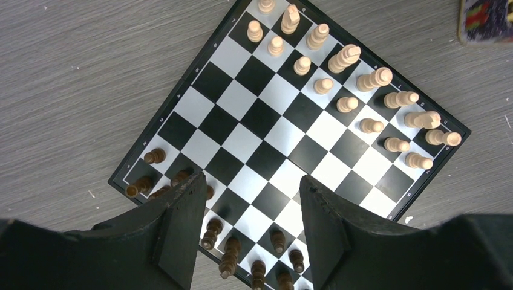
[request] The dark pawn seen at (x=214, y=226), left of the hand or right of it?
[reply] left
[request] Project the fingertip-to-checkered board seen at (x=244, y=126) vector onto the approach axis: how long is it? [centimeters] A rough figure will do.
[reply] 11 cm
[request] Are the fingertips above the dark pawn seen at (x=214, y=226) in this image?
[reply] yes
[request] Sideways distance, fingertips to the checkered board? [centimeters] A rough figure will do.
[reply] left 1 cm
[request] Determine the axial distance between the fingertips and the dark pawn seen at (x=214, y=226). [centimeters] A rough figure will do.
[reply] 3 cm
